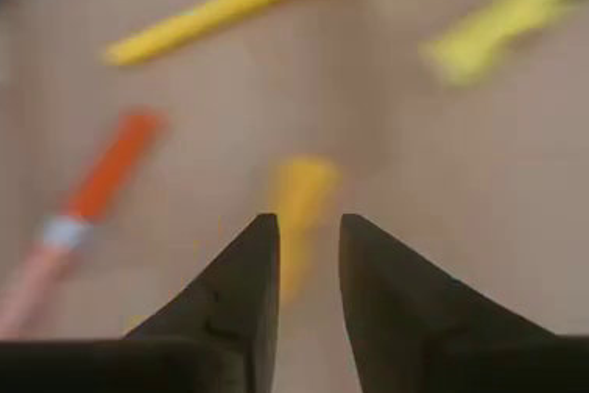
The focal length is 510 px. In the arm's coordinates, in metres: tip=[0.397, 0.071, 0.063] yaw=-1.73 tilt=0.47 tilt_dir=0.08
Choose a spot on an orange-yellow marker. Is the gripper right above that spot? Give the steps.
Orange-yellow marker: at (299, 203)
Where the gripper would land: (318, 221)
Gap right in the picture ~ -0.006 m
Gap up in the picture ~ 0.006 m
Picture right, in the arm's axes = (cos(yaw), sin(yaw)) = (cos(-1.73), sin(-1.73)) = (-0.159, -0.987)
Picture up, in the arm's axes = (-sin(yaw), cos(yaw)) = (0.987, -0.159)
Move = gap right * picture right + gap up * picture up = -0.006 * (-0.159, -0.987) + 0.006 * (0.987, -0.159) = (0.007, 0.005) m
Goal = tip + move = (0.397, 0.071) + (0.007, 0.005) = (0.404, 0.076) m
Distance to move = sqrt(0.007**2 + 0.005**2) = 0.009 m
Lined up (within 0.02 m)? 0.009 < 0.02, so yes
